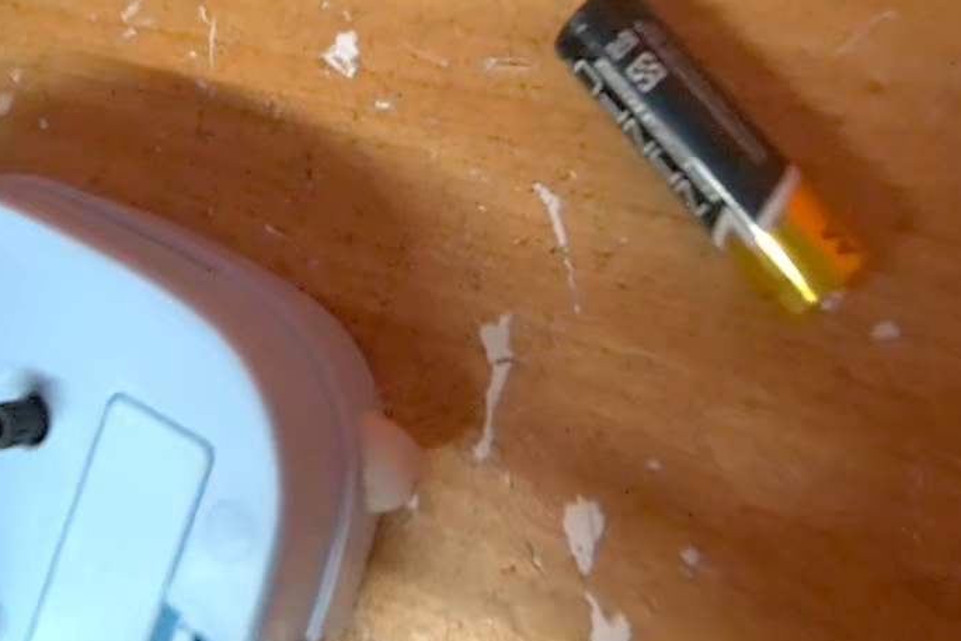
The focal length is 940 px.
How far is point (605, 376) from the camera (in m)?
0.140
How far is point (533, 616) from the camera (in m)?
0.141
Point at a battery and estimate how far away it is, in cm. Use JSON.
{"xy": [710, 140], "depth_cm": 12.4}
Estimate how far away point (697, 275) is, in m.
0.136
